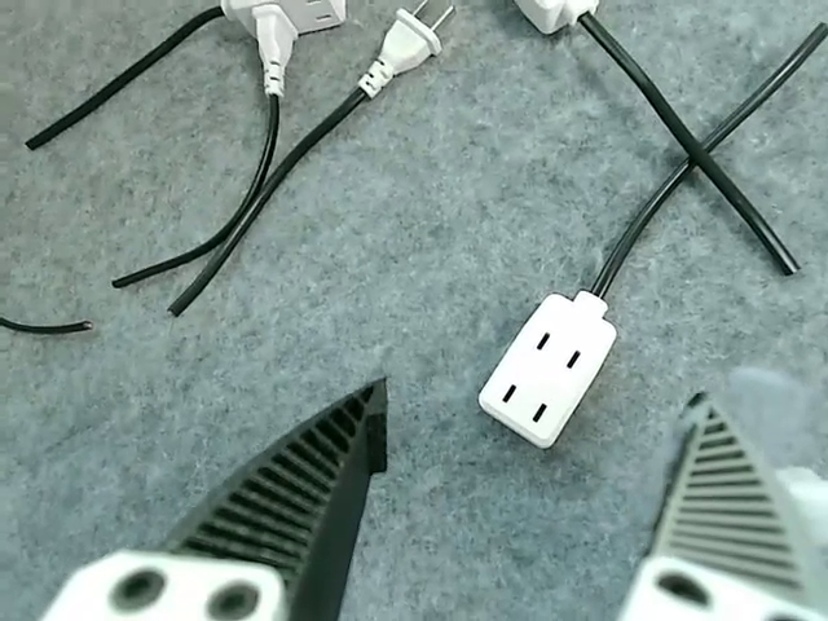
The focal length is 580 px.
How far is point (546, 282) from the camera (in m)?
0.226
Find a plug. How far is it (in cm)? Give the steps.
Pixel: (550, 365)
Edge pixels: (510, 427), (594, 297)
Span in the image = sqrt((594 - 510)^2 + (427 - 297)^2) = 155 px
Physical span ≈ 5.5 cm
Distance = focal length * physical span / span in the image = 580 * 5.5 / 155 = 20.6 cm
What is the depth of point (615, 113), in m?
0.233
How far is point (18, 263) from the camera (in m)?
0.293
